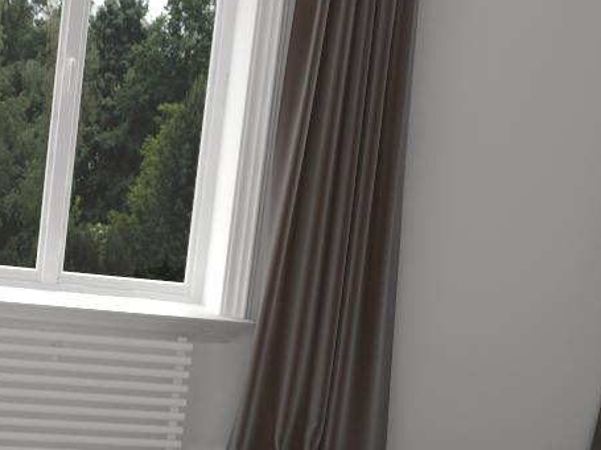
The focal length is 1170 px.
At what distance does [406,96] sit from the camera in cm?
402

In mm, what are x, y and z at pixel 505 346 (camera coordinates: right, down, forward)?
(764, 453, 4344)

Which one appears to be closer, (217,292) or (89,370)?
(89,370)

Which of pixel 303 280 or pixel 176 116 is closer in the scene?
pixel 303 280

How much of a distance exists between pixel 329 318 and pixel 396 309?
36 cm

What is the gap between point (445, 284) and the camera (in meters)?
4.25

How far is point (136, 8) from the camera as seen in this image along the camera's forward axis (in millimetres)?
4203

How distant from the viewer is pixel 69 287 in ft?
13.7

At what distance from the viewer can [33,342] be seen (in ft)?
12.6

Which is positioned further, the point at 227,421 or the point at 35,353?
the point at 227,421

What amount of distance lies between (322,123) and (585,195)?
1.11m

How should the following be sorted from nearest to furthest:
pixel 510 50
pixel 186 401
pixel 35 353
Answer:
pixel 35 353 → pixel 186 401 → pixel 510 50

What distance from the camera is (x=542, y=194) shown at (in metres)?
4.34

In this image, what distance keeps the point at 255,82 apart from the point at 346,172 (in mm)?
437

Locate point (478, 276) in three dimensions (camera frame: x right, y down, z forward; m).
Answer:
(0.65, 0.19, 4.29)

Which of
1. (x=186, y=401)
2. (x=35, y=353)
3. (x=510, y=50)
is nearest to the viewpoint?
(x=35, y=353)

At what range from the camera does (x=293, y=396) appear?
3.92m

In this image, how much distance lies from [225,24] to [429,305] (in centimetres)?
125

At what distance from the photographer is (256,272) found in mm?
4033

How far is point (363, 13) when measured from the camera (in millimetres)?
3960

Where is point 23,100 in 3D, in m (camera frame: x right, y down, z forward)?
(-0.96, -0.43, 4.11)

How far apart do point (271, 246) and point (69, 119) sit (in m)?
0.86

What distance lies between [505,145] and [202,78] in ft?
3.68
